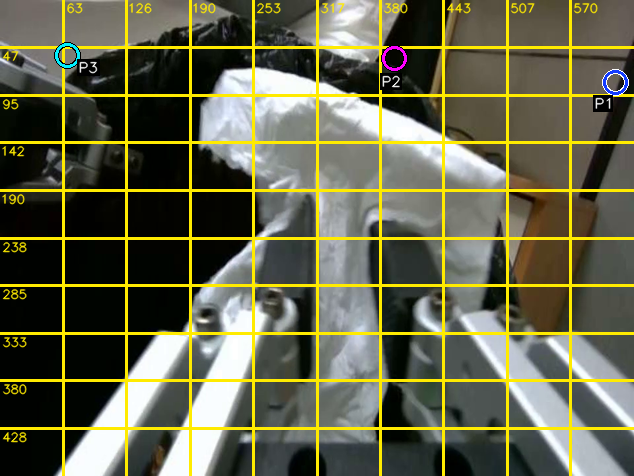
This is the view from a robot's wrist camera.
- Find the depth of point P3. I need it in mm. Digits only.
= 386
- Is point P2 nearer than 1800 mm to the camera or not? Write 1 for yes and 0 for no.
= 1
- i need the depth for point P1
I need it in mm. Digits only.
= 533
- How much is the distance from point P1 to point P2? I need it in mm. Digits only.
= 445
